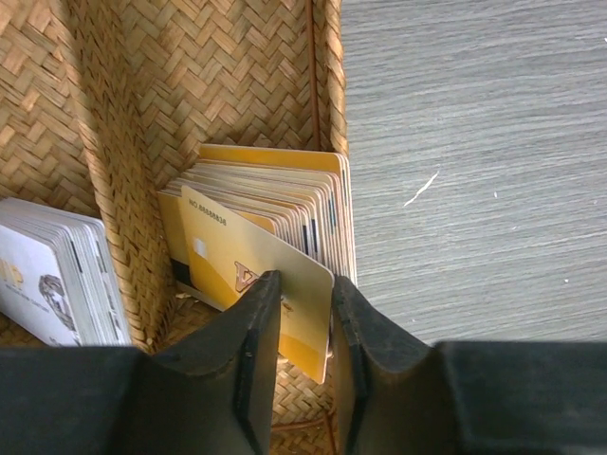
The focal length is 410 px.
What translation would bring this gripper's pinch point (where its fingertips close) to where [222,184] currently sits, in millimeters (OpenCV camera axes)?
(-33, -36, 19)

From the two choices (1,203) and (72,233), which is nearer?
(72,233)

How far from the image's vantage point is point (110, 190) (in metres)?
0.141

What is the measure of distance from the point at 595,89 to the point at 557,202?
6.0 centimetres

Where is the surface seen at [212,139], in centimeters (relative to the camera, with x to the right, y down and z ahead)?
(-4.2, -4.1, 19.2)

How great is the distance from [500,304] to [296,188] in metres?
0.167

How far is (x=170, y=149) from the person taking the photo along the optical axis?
7.52 inches

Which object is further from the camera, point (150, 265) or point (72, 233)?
point (150, 265)

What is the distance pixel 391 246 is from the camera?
0.223 meters

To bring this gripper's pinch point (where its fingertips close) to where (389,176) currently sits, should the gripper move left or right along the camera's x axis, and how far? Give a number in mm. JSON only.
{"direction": "right", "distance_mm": 44}

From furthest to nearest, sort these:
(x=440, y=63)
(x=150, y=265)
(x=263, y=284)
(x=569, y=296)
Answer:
1. (x=569, y=296)
2. (x=440, y=63)
3. (x=150, y=265)
4. (x=263, y=284)

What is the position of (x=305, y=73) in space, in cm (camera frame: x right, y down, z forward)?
(0.1, -7.0, 18.6)

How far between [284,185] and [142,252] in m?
0.062

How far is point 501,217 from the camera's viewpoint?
0.223m

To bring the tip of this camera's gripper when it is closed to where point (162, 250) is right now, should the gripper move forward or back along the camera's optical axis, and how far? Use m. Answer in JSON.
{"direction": "forward", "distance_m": 0.035}

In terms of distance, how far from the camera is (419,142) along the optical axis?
20.4 centimetres

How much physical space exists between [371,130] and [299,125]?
35 millimetres

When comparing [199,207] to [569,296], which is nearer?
[199,207]

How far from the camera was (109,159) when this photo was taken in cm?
14.3

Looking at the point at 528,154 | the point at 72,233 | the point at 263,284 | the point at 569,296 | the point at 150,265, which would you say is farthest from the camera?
the point at 569,296

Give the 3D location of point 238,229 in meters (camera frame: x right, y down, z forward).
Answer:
(-0.023, 0.001, 0.148)

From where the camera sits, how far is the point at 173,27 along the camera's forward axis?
0.174 meters

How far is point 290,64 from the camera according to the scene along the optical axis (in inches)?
7.24

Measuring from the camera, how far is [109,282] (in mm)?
153

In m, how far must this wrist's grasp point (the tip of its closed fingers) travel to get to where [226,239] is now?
0.033

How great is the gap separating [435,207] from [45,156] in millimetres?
191

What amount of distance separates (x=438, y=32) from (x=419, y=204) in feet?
0.271
